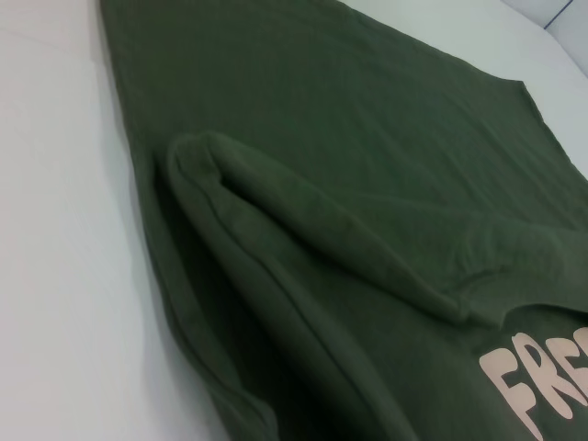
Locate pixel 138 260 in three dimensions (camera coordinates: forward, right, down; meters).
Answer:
(0.218, -0.058, 0.014)

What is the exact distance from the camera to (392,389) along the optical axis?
240mm

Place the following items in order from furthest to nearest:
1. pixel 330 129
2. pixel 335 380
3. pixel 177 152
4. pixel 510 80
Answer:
pixel 510 80, pixel 330 129, pixel 177 152, pixel 335 380

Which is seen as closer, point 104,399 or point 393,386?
point 104,399

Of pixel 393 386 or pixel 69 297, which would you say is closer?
pixel 69 297

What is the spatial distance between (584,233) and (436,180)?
16.8 centimetres

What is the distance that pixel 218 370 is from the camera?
0.201 metres

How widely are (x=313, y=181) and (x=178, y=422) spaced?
0.163 meters

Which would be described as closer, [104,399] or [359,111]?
[104,399]

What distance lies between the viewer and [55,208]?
21.3 cm

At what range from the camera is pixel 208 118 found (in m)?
0.296

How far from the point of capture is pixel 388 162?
0.375 m

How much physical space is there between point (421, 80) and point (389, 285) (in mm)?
287

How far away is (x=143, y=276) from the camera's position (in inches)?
8.44

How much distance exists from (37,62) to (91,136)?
4.7cm

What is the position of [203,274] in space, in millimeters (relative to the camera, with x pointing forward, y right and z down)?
(227, -34, 21)

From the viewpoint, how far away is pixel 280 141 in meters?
0.321

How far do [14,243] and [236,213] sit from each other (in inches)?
3.66

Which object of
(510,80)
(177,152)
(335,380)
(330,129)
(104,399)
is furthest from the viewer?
(510,80)

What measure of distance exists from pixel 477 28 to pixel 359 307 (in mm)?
602

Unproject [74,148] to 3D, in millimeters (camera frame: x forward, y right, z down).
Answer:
(237, -89, -32)

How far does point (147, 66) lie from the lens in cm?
29.9

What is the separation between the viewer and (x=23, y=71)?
25.0 centimetres
